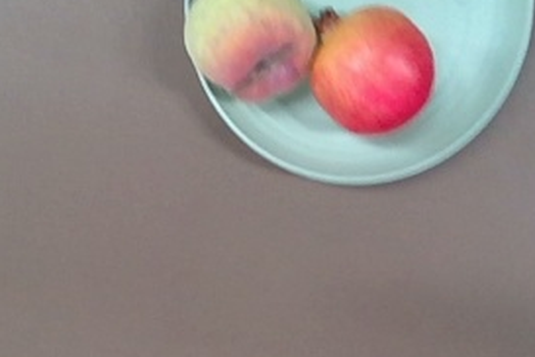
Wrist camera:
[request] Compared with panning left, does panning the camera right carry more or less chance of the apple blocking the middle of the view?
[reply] more
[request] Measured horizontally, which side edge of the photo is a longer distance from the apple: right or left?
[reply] left
